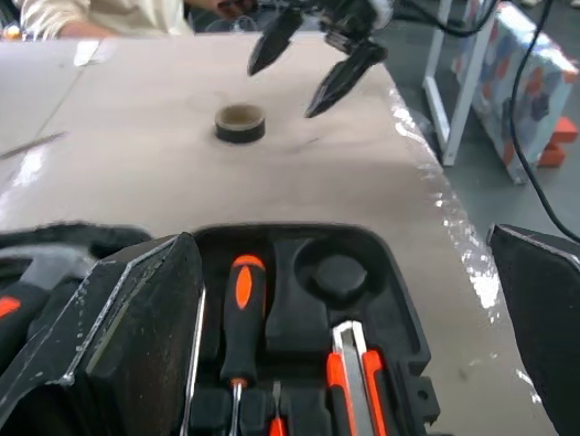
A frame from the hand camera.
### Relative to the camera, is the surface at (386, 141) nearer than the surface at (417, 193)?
no

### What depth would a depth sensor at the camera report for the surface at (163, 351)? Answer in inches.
2.8

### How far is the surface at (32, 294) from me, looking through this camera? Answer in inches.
9.4

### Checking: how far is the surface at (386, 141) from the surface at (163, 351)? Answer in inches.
14.1

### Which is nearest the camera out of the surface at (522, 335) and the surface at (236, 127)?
surface at (522, 335)

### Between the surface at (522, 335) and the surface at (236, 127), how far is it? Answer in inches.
13.3

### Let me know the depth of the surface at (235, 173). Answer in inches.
14.4

